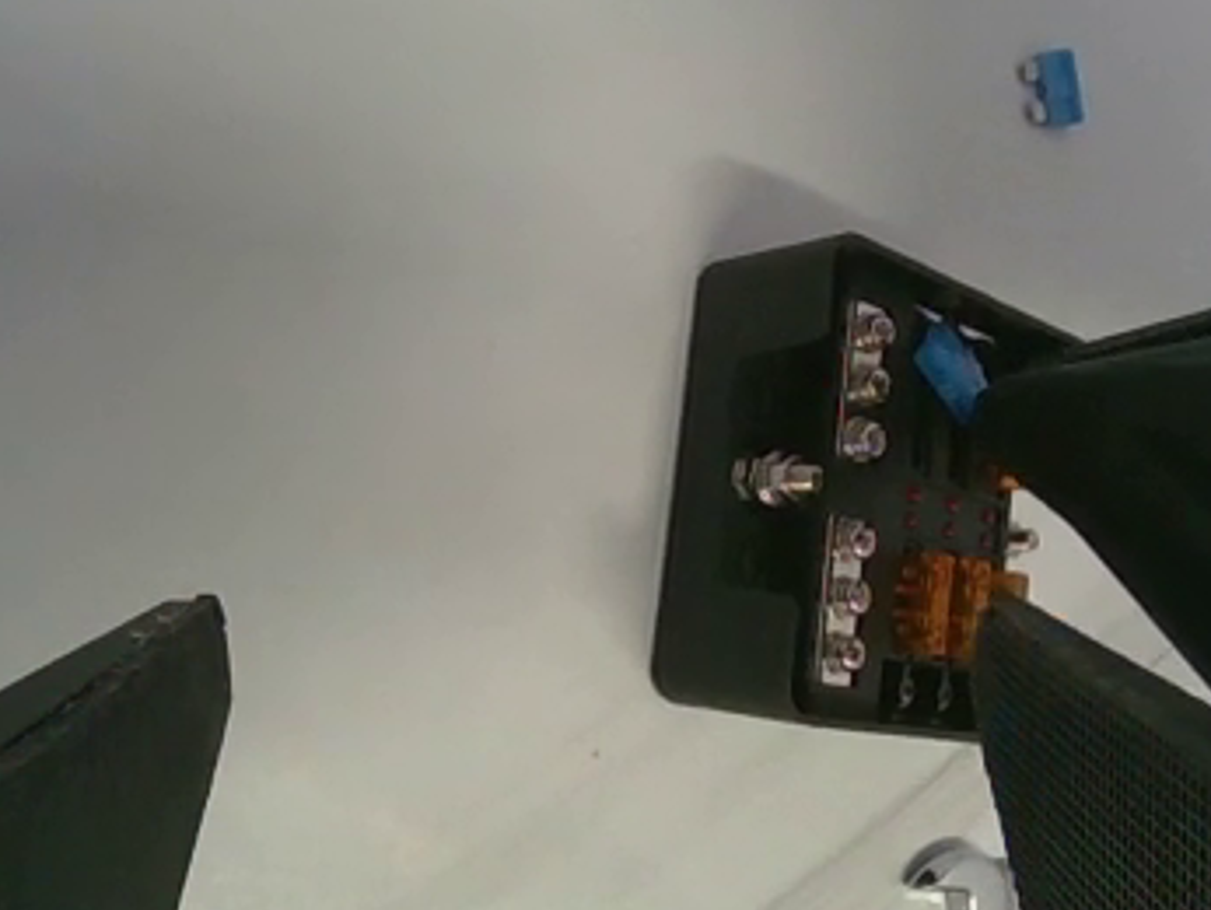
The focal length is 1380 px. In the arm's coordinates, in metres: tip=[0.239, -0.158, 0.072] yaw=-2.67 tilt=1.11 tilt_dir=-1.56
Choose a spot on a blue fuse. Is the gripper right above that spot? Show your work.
Blue fuse: pixel (943, 358)
Going straight down, the gripper lands at: (257, 591)
Gap right in the picture: about 0.118 m
Gap up in the picture: about 0.041 m
Picture right, in the arm's axes = (cos(yaw), sin(yaw)) = (cos(-2.67), sin(-2.67)) = (-0.891, -0.454)
Picture up, in the arm's axes = (-sin(yaw), cos(yaw)) = (0.454, -0.891)
Move = gap right * picture right + gap up * picture up = 0.118 * (-0.891, -0.454) + 0.041 * (0.454, -0.891) = (-0.087, -0.090) m
New position = tip + move = (0.239, -0.158) + (-0.087, -0.090) = (0.152, -0.248) m
Distance to move = sqrt((-0.087)^2 + (-0.090)^2) = 0.125 m
Lined up (within 0.02 m)? 0.125 >= 0.02, so no
